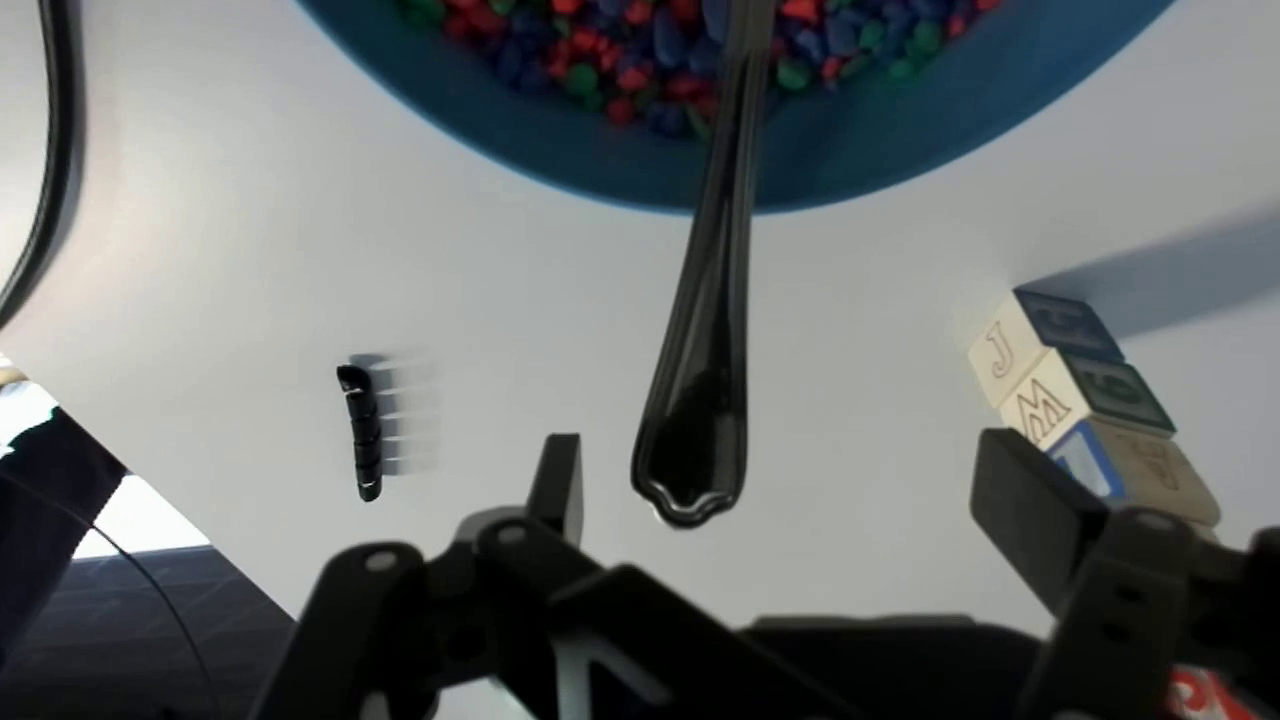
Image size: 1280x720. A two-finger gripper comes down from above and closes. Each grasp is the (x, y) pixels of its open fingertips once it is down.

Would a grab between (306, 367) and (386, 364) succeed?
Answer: No

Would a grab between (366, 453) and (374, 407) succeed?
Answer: No

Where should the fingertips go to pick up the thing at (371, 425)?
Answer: [[330, 427], [409, 435]]

